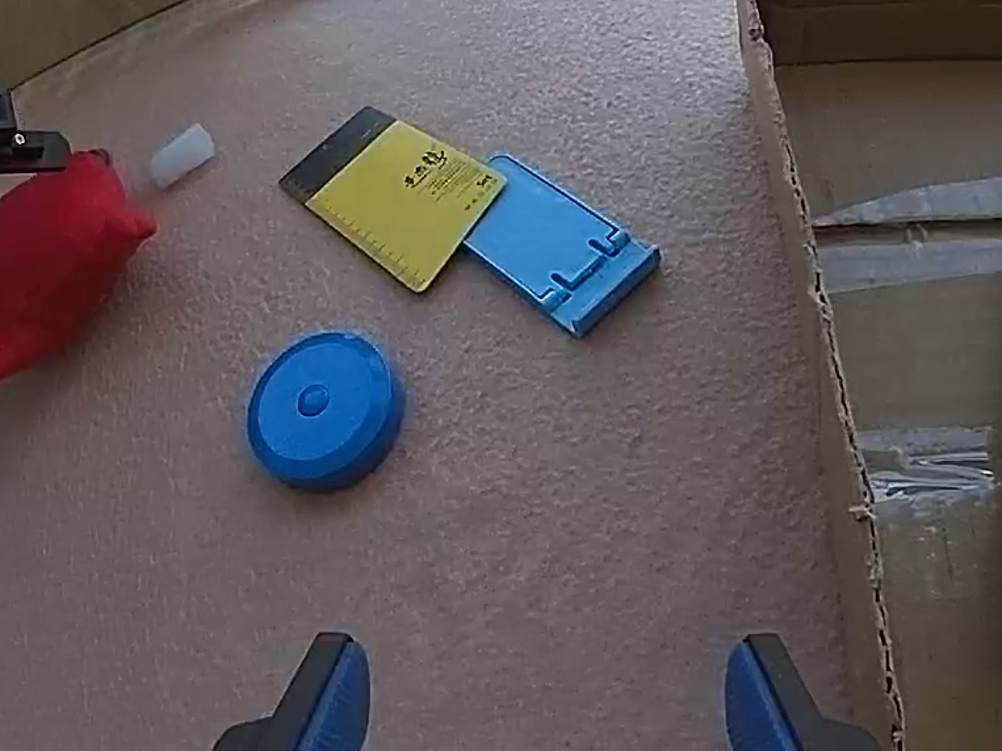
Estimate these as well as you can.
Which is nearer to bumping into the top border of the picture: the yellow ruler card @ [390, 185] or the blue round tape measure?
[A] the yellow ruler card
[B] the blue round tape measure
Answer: [A] the yellow ruler card
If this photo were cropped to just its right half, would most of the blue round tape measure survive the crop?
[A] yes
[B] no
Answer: [B] no
